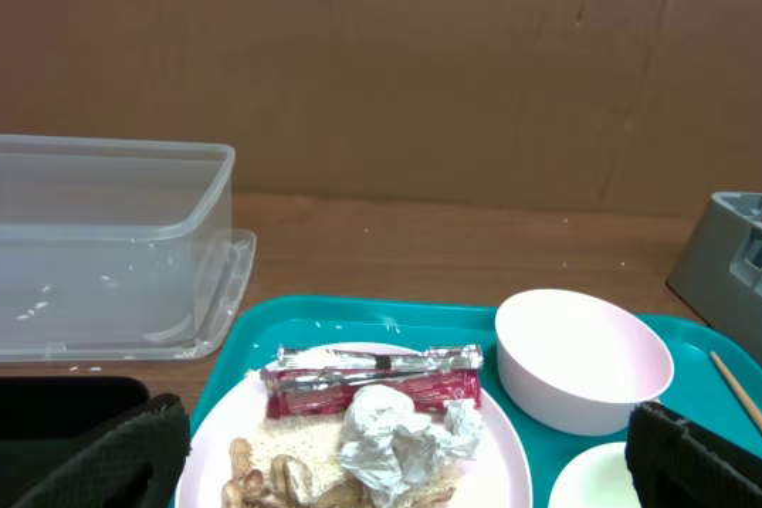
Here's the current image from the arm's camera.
Horizontally in the image, the teal tray located at (x=300, y=321) is, relative to the round plate located at (x=495, y=481), to the left.
The teal tray located at (x=300, y=321) is the target; the vertical direction the round plate located at (x=495, y=481) needs to travel in the image is up.
Against the round plate located at (x=495, y=481), in depth from the camera, the teal tray located at (x=300, y=321) is farther.
